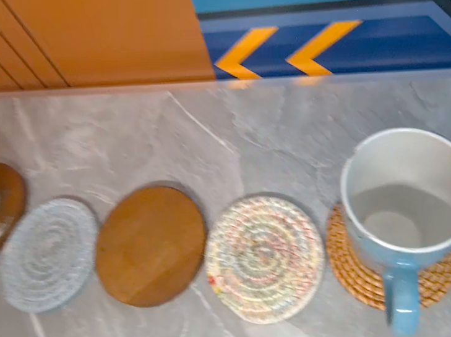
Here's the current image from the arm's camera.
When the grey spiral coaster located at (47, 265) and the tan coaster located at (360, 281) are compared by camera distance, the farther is the grey spiral coaster.
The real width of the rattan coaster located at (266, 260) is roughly 10.6 cm.
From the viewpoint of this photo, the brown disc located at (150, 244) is 39.2 cm away.
